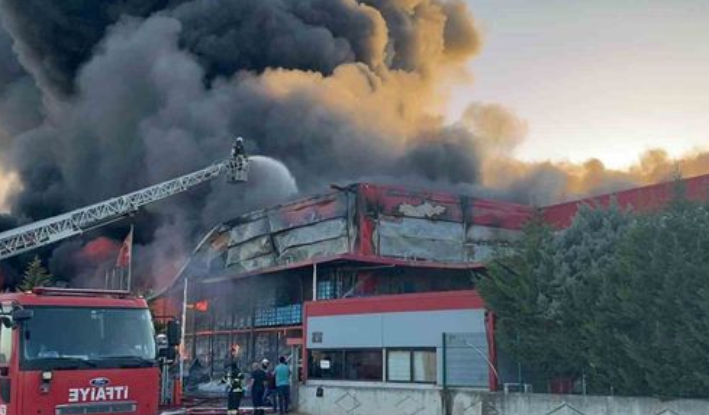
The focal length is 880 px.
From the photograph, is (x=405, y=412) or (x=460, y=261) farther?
(x=460, y=261)

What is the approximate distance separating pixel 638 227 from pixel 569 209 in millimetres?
19069

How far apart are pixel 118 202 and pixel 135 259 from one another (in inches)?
176

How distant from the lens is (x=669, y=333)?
51.4 ft

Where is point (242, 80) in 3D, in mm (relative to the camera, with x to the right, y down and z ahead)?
(-6587, -7488, 51700)

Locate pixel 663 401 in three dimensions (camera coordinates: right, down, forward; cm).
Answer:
(539, 337, 1530)

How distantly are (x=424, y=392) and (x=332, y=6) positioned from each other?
3896 centimetres

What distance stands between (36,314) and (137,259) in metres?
39.4

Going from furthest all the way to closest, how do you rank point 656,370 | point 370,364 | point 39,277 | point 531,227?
point 39,277 → point 370,364 → point 531,227 → point 656,370

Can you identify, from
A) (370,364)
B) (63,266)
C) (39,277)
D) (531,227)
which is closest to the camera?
(531,227)

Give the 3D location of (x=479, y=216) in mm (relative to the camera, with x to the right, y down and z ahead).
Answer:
(5685, 429, 39952)

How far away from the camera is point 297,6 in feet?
175

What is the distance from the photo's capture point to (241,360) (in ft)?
130

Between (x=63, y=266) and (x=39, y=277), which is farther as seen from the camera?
(x=63, y=266)

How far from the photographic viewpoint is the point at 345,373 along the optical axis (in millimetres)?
23973

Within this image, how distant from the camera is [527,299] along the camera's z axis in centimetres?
1866

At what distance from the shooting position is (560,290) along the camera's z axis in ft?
59.2

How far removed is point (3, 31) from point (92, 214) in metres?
25.9

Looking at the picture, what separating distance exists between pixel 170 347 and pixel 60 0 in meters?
51.2

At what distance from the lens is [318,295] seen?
37.8 m

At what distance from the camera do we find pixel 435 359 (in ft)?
70.6

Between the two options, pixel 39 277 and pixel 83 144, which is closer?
pixel 39 277

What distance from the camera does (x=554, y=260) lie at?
60.7ft
